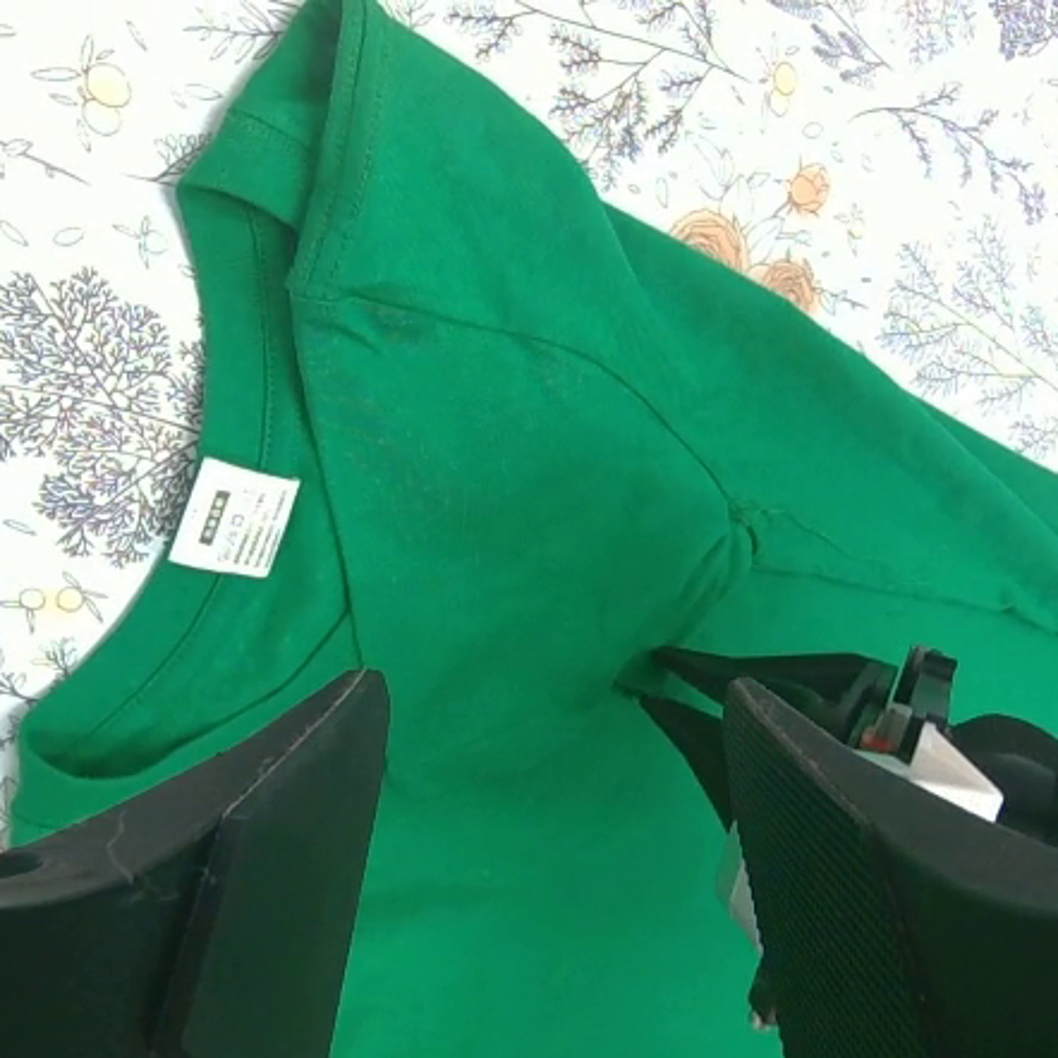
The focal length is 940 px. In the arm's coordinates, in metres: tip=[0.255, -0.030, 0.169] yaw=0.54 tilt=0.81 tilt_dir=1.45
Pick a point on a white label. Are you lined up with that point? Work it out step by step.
White label: at (235, 508)
Where the gripper would land if it went straight down: (276, 529)
Error right in the image ≈ -0.011 m
Error up in the image ≈ 0.007 m
Image right, in the arm's axes = (cos(yaw), sin(yaw)) = (cos(0.54), sin(0.54)) = (0.858, 0.514)
Image up, in the arm's axes = (-sin(yaw), cos(yaw)) = (-0.514, 0.858)
Move = error right × image right + error up × image up = -0.011 × (0.858, 0.514) + 0.007 × (-0.514, 0.858) = (-0.013, 0.000) m
Goal = tip + move = (0.255, -0.030) + (-0.013, 0.000) = (0.242, -0.030) m
Length of the move = √((-0.013)² + 0.000²) = 0.013 m
Lined up (within 0.02 m)? 0.013 < 0.02, so yes
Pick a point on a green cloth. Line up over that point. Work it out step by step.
Green cloth: at (578, 453)
Where the gripper would land if it went straight down: (276, 529)
Error right in the image ≈ 0.095 m
Error up in the image ≈ 0.017 m
Image right, in the arm's axes = (cos(yaw), sin(yaw)) = (cos(0.54), sin(0.54)) = (0.858, 0.514)
Image up, in the arm's axes = (-sin(yaw), cos(yaw)) = (-0.514, 0.858)
Move = error right × image right + error up × image up = 0.095 × (0.858, 0.514) + 0.017 × (-0.514, 0.858) = (0.073, 0.063) m
Goal = tip + move = (0.255, -0.030) + (0.073, 0.063) = (0.328, 0.033) m
Length of the move = √(0.073² + 0.063²) = 0.096 m
Lined up already (within 0.02 m)? 0.096 ≥ 0.02, so no
